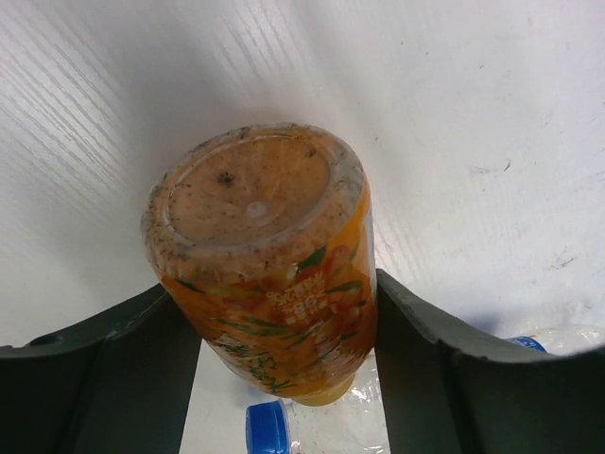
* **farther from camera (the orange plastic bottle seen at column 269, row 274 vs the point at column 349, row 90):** the point at column 349, row 90
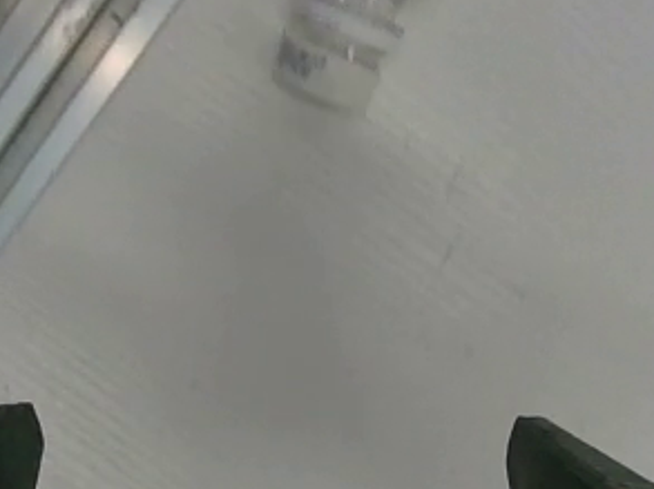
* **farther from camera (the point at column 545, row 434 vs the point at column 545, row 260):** the point at column 545, row 260
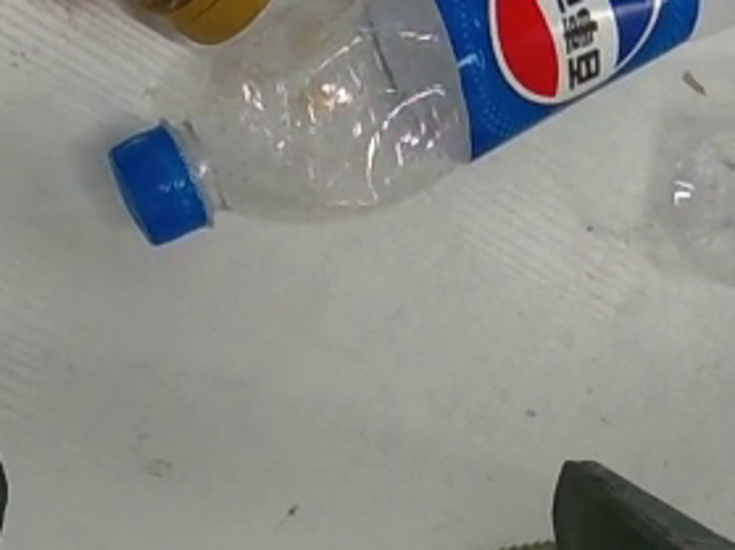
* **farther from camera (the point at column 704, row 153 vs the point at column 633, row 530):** the point at column 704, row 153
